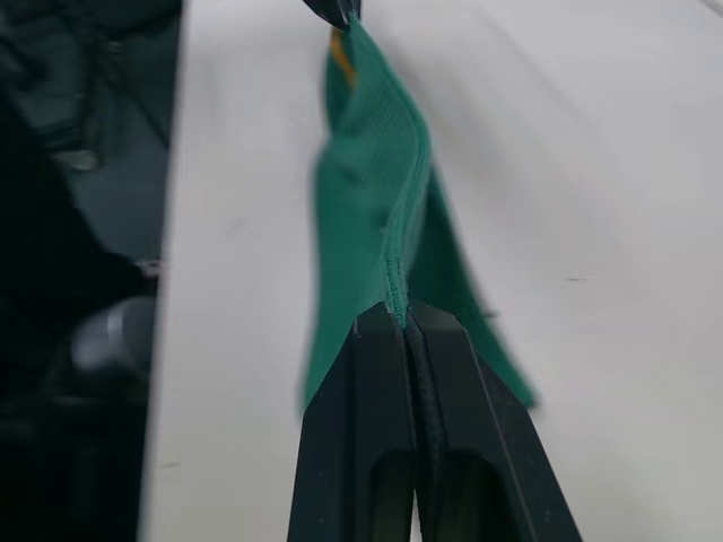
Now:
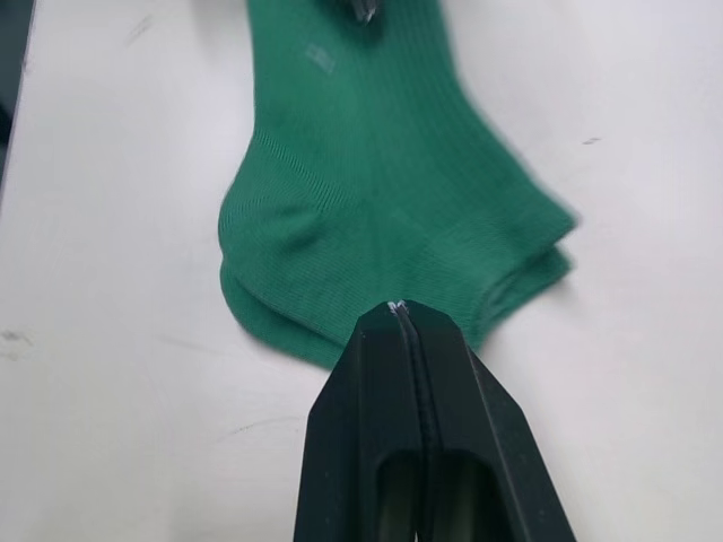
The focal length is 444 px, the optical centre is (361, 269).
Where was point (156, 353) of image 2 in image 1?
[254, 461]
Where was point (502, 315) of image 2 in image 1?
hidden
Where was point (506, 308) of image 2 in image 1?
hidden
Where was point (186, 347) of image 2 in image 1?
[275, 456]
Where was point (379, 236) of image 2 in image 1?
hidden
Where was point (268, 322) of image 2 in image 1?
hidden
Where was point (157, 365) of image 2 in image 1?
[255, 469]
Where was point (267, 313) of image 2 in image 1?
hidden
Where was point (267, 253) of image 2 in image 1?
hidden
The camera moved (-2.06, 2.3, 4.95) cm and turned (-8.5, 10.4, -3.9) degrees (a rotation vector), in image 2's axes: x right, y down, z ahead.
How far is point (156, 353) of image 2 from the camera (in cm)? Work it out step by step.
Match in image 1: (254, 461)
Lens distortion: small
Without the rotation = (254, 461) rotated by (8.5, -10.4, 3.9) degrees = (161, 386)
Parallax in y = 386 - 353 = 33 px
Pixels from centre = 386 - 269 = 117 px
Depth = (focal length * move down - pixels from centre * move ahead) / parallax = (444 * 2.3 - 117 * 4.95) / 33 = (1021.2 - 579.15) / 33 = 442.05 / 33 = 13.4 cm
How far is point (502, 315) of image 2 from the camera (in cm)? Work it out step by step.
Match in image 1: hidden, so can't triangulate
Depth by eye ~ 12.9 cm
